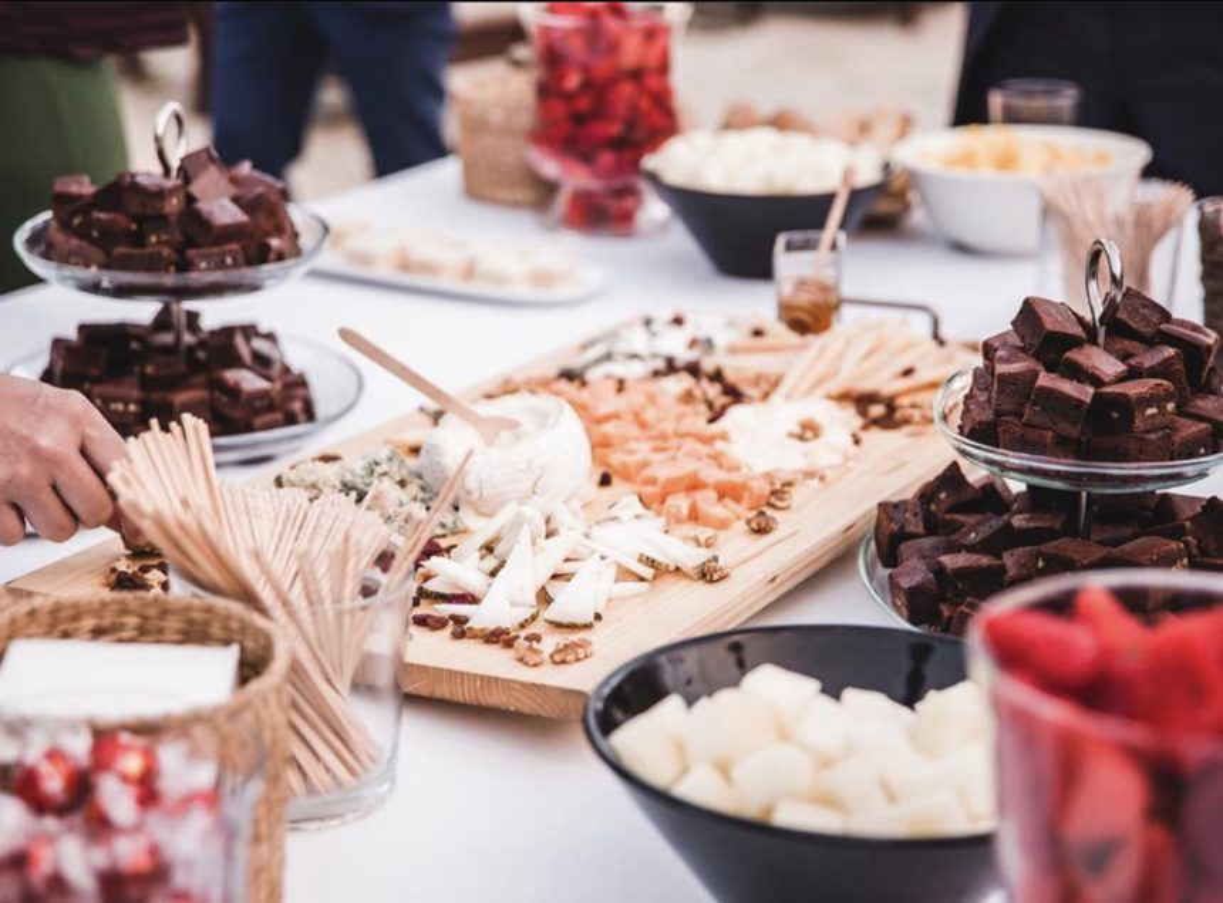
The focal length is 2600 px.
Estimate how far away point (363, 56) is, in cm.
328.8
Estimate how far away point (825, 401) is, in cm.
207.5
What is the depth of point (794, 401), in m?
2.072
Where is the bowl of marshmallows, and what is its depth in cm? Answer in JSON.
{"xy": [758, 188], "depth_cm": 246.7}
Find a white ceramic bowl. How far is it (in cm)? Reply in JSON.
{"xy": [1003, 194], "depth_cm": 248.4}
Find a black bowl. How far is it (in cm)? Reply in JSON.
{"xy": [754, 222], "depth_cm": 244.1}
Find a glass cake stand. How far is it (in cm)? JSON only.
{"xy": [209, 287], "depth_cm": 201.9}
